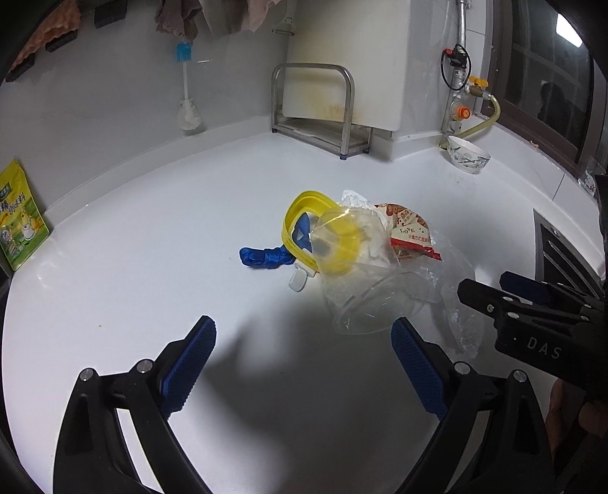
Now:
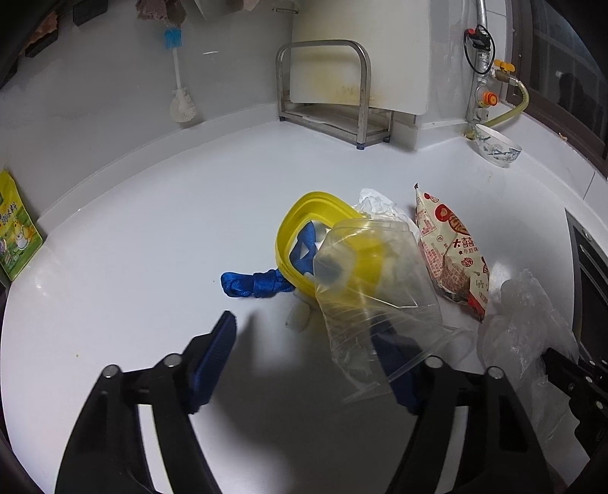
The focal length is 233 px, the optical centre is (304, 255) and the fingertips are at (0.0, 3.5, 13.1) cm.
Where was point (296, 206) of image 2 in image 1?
[295, 201]
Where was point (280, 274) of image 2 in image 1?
[285, 249]
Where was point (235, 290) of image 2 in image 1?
[251, 260]
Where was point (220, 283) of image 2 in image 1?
[238, 256]
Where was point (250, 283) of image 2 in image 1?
[263, 255]
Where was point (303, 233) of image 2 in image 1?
[299, 222]
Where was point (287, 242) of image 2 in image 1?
[289, 227]
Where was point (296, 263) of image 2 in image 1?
[296, 242]
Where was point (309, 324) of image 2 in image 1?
[305, 286]
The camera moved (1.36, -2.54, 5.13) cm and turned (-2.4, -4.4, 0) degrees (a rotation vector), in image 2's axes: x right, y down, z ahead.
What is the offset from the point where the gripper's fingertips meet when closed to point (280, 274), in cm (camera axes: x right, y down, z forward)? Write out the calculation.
In image 1: (285, 249)
Lens distortion: small
Without the rotation = (285, 249) rotated by (2.4, 4.4, 0) degrees = (303, 239)
Shift in y = 239 − 274 = -35 px
Pixels from centre = 239 − 255 = -16 px
Depth = (focal length × move down − pixels from centre × move ahead) / shift = (233 × (-2.54) − (-16) × 5.13) / (-35) = (-591.82 − (-82.08)) / (-35) = -509.74 / (-35) = 14.6 cm
Right of the camera = (x − centre x) × depth / focal length = (280 − 304) × 14.6 / 233 = -1.5 cm
Down from the camera = (y − centre y) × depth / focal length = (274 − 255) × 14.6 / 233 = 1.2 cm
Offset = (right, down, depth) − fingertips = (-1.5, 1.2, 14.6) − (0.0, 3.5, 13.1) = (-1.5, -2.3, 1.5) cm
Between the fingers? no
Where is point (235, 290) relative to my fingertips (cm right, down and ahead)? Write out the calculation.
In image 1: (251, 260)
Lens distortion: small
Without the rotation = (251, 260) rotated by (2.4, 4.4, 0) degrees = (270, 250)
Shift in y = 250 − 290 = -40 px
Pixels from centre = 250 − 255 = -5 px
Depth = (focal length × move down − pixels from centre × move ahead) / shift = (233 × (-2.54) − (-5) × 5.13) / (-40) = (-591.82 − (-25.65)) / (-40) = -566.17 / (-40) = 14.2 cm
Right of the camera ≈ -4.4 cm
Down from the camera ≈ 2.2 cm
Offset = (right, down, depth) − fingertips = (-4.4, 2.2, 14.2) − (0.0, 3.5, 13.1) = (-4.4, -1.3, 1.1) cm
Between the fingers? maybe
